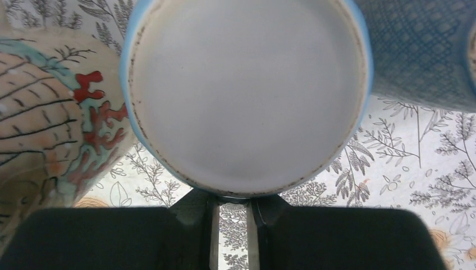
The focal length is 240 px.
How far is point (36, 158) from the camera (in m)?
0.08
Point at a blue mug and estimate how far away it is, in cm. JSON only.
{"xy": [422, 30], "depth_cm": 8.1}
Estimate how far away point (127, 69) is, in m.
0.07
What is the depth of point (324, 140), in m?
0.08
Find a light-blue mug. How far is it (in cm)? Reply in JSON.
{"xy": [247, 71], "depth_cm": 7.1}
